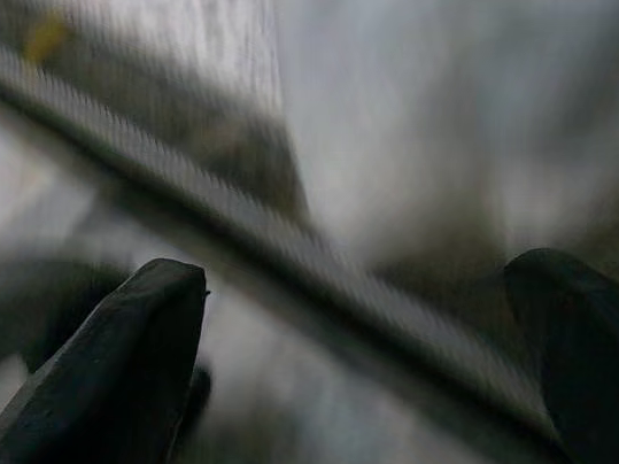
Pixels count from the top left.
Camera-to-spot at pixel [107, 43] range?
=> 274 millimeters
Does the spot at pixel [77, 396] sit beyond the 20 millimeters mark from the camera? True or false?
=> true
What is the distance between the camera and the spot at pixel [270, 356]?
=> 623 millimeters
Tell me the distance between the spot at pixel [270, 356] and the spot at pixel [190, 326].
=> 554 millimeters
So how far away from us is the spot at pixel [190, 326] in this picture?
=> 90 millimeters
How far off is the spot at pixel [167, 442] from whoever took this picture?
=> 80 millimeters
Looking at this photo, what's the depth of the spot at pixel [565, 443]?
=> 79 millimeters
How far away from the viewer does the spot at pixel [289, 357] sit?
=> 618 millimeters
